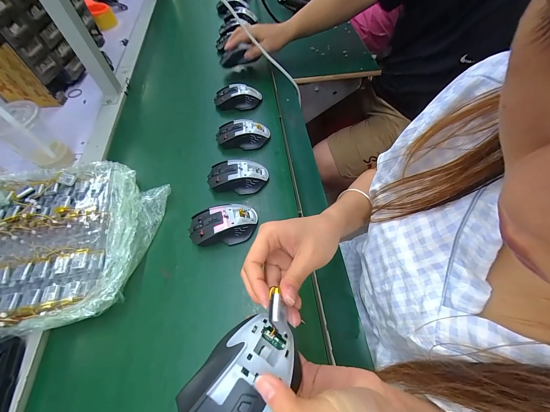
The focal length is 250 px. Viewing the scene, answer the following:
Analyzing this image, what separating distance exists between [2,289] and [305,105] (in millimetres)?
767

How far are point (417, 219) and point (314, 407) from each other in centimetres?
18.3

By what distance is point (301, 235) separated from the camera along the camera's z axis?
24.0 cm

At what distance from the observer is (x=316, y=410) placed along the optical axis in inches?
6.39

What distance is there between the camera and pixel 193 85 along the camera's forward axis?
124.9 centimetres

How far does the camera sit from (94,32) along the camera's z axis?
2.642ft

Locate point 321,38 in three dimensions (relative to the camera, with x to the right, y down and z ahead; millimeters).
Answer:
(137, -490, 725)

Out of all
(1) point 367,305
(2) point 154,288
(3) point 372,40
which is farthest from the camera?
(3) point 372,40

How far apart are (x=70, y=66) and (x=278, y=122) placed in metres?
0.590

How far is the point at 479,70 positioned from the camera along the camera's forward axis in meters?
0.203

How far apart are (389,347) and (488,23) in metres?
0.694

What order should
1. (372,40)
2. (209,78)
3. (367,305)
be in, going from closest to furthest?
1. (367,305)
2. (372,40)
3. (209,78)

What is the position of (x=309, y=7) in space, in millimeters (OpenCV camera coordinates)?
(88, -507, 633)

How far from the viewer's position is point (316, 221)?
0.858ft

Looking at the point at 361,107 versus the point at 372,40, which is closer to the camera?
the point at 361,107

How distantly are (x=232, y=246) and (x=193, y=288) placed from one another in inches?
3.51

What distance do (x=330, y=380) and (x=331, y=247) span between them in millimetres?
117

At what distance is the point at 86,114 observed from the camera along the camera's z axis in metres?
0.648

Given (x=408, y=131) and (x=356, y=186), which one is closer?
(x=408, y=131)

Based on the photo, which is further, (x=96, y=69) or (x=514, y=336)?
(x=96, y=69)

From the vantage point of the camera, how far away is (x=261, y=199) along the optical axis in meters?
0.493

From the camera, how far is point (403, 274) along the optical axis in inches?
9.84

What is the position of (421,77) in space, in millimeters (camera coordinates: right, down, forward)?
(404, -354, 682)
